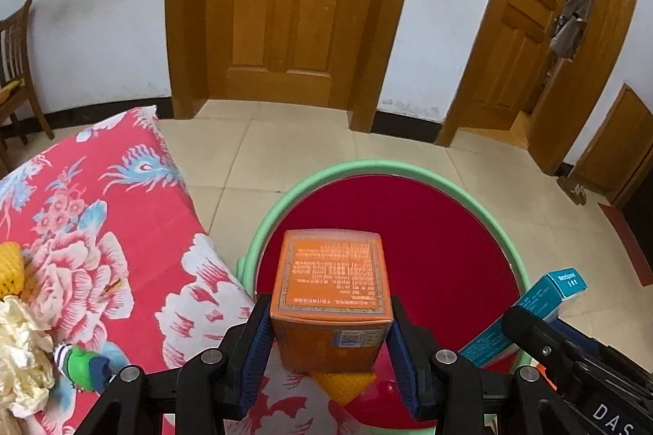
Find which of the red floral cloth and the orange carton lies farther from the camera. the red floral cloth
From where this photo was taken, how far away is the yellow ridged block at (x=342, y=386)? 13.2 centimetres
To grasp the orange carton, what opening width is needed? 4.4 centimetres
